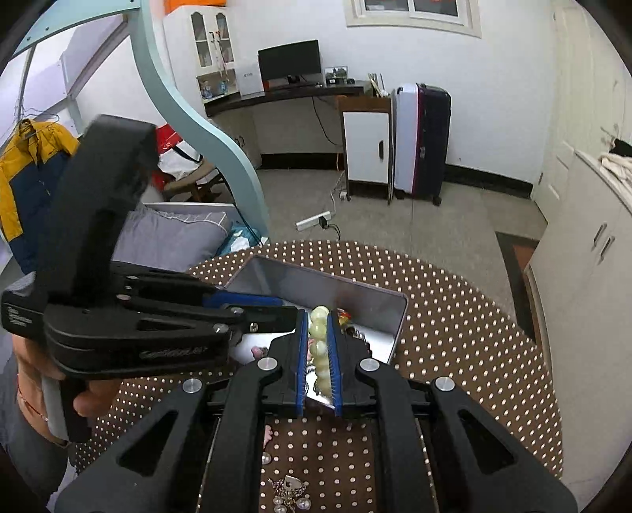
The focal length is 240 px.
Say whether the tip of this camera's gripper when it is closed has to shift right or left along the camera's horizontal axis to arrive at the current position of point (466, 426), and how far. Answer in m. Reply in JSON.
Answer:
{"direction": "right", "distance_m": 0.044}

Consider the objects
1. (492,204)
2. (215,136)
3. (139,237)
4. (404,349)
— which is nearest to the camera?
(404,349)

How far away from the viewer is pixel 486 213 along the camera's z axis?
140.6 centimetres

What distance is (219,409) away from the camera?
61mm

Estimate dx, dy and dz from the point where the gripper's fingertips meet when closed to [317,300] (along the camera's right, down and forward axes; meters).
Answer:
(0.001, 0.002, 0.095)

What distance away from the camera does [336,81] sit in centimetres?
139.0

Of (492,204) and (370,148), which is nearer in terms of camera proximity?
(370,148)

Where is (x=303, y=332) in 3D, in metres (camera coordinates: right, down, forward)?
(-0.005, 0.031, 0.099)

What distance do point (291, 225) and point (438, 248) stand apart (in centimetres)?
88.6

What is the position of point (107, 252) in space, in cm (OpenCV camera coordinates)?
(-9.3, -0.3, 8.0)

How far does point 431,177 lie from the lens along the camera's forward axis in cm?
138.6

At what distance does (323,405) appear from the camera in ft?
0.406

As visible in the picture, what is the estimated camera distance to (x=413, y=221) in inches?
55.80

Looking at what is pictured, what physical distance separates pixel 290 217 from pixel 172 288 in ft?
4.832

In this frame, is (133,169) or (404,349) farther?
(404,349)

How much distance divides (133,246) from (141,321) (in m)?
0.892

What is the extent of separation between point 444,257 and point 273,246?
3.696 feet

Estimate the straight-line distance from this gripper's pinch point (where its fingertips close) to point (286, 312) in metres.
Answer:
0.027

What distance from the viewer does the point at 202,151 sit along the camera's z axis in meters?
0.638

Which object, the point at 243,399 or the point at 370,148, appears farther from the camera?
the point at 370,148

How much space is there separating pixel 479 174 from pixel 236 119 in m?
2.156

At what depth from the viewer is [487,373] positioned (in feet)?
0.542

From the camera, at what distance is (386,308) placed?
185mm

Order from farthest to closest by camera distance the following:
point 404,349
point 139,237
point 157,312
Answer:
point 139,237, point 404,349, point 157,312

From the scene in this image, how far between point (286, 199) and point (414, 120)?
1.042 metres

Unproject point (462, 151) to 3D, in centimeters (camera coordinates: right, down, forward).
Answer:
(120.0, -87.2, 160.0)

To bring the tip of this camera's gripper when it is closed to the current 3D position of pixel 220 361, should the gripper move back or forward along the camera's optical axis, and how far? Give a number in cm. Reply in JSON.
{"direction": "back", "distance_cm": 4.1}
